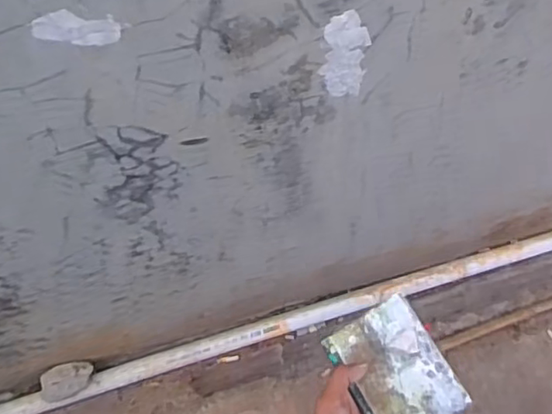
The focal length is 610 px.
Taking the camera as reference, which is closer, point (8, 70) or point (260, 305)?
point (8, 70)

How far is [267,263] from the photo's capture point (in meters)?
1.129

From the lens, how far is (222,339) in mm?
1460

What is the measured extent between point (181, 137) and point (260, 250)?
0.403 metres

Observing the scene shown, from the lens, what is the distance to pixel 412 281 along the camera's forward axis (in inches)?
58.02

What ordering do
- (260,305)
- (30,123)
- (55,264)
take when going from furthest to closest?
(260,305)
(55,264)
(30,123)

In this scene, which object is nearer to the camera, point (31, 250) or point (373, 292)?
point (31, 250)

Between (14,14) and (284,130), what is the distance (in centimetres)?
33.1

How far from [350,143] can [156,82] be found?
0.295 meters

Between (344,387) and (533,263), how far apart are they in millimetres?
1109

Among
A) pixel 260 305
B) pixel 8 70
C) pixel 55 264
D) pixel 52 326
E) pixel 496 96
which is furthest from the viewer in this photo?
pixel 260 305

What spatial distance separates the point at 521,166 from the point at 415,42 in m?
0.515

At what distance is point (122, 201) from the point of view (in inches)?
31.09

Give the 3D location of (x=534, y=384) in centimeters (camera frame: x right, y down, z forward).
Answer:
(62.5, 42.9, 142.9)

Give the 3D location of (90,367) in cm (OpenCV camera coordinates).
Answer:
(-40.1, 35.1, 140.1)

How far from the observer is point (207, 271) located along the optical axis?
1100 mm

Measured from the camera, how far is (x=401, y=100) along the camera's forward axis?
2.394 ft

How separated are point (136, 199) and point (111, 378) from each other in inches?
30.64

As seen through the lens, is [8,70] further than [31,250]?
No

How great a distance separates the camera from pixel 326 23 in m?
0.569

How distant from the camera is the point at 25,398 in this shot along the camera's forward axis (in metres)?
1.425

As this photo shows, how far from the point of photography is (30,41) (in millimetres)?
503

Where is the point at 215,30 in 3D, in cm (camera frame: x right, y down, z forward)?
(-5.3, -15.6, 54.4)
